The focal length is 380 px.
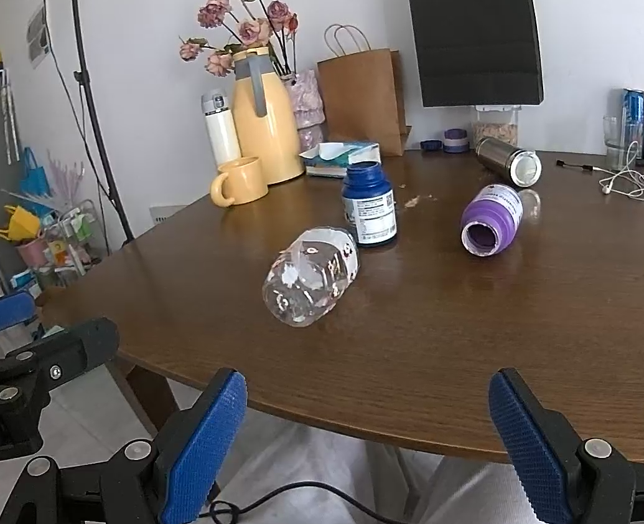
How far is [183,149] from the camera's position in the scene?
1291 millimetres

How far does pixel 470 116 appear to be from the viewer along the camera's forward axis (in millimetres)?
814

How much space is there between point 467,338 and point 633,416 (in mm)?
152

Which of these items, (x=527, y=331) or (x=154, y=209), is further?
(x=154, y=209)

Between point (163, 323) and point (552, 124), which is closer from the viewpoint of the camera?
point (163, 323)

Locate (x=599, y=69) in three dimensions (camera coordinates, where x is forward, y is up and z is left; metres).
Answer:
(0.596, 0.431, -0.590)

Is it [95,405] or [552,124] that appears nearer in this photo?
[552,124]

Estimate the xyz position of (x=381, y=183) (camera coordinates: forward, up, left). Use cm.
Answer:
(44.3, 9.3, -7.0)

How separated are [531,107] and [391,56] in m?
0.34

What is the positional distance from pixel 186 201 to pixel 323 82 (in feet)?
2.51

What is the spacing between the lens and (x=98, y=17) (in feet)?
3.80

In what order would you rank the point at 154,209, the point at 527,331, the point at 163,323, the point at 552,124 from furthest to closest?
the point at 154,209, the point at 552,124, the point at 163,323, the point at 527,331

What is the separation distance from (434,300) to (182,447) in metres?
0.31

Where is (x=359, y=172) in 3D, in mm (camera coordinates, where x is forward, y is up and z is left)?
(441, 105, -43)

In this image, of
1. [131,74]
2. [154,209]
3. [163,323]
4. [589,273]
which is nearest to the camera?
[589,273]

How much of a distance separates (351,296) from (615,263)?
0.30 meters

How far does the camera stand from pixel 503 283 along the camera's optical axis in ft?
1.15

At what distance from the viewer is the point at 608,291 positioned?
29.5 cm

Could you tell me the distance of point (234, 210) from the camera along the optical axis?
724 mm

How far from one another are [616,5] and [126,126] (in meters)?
1.68

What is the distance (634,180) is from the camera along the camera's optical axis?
51.3cm

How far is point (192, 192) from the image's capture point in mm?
1375

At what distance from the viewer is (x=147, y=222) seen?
1595 mm
